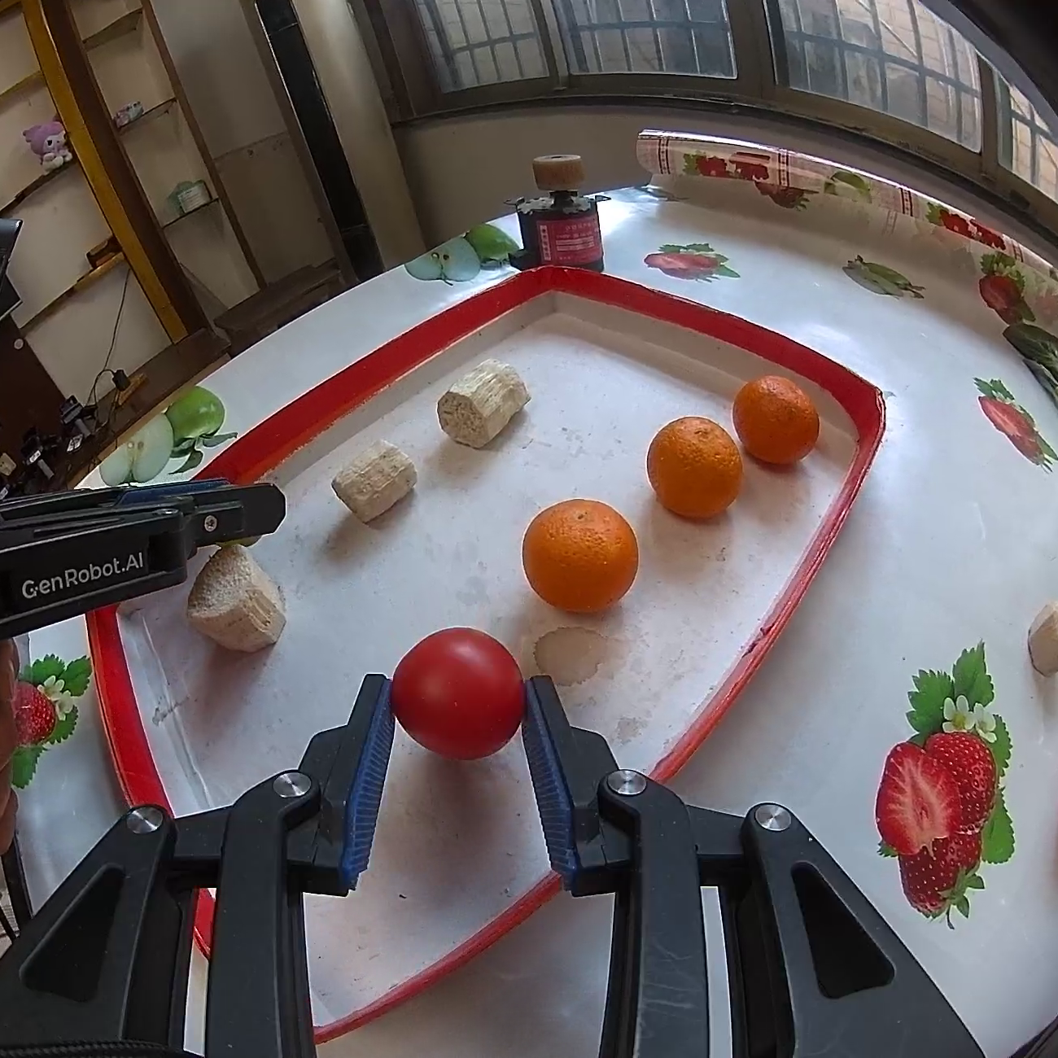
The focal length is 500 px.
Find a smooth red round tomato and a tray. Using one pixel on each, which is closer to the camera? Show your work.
Smooth red round tomato: pixel (456, 688), depth ≈ 10.9 cm
Tray: pixel (614, 358), depth ≈ 23.1 cm
Compare the depths: 10.9 < 23.1
Closer: smooth red round tomato
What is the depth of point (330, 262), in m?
1.707
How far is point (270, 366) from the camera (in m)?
0.288
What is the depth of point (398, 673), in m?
0.118
